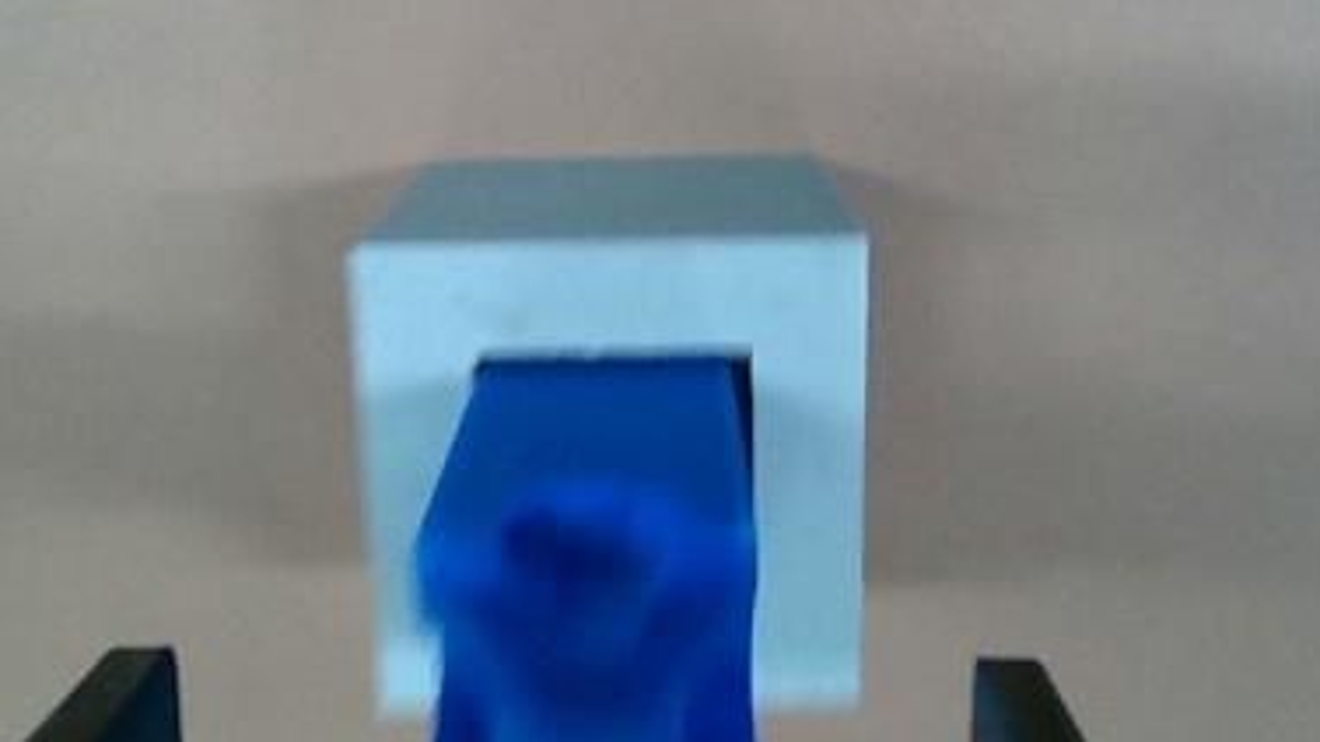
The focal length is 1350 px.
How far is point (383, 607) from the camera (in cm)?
24.9
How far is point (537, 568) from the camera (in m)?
0.185
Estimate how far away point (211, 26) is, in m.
0.301
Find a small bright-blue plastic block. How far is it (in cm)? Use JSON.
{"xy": [586, 537], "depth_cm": 18.6}
